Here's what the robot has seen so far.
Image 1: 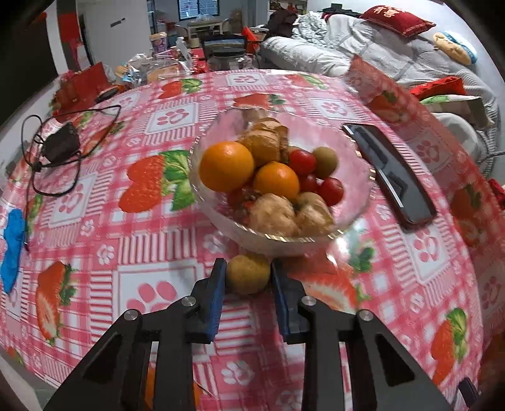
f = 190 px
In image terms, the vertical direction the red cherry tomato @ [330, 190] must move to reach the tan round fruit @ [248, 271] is down.
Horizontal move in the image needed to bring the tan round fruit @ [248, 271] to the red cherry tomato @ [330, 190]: right.
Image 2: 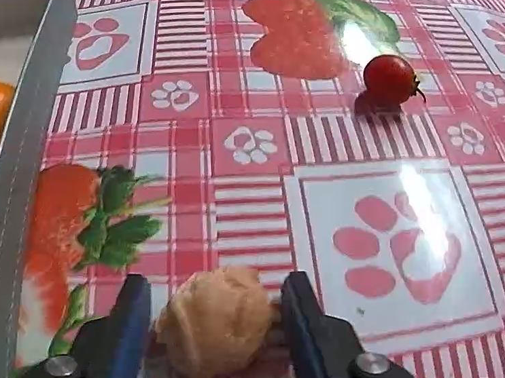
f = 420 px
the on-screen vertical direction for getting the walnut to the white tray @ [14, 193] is up
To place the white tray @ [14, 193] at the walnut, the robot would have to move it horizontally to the right in the image.
